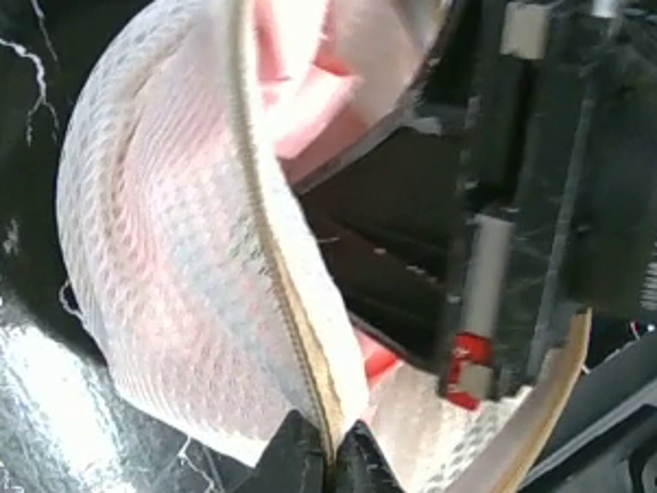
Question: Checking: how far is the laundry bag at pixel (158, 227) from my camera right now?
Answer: 17.6 cm

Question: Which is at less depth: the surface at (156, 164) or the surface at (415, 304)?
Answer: the surface at (156, 164)

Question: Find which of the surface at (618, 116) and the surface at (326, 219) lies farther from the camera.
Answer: the surface at (326, 219)

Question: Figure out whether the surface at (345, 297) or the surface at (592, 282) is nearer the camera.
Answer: the surface at (592, 282)

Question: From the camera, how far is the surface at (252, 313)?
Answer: 14.6 cm

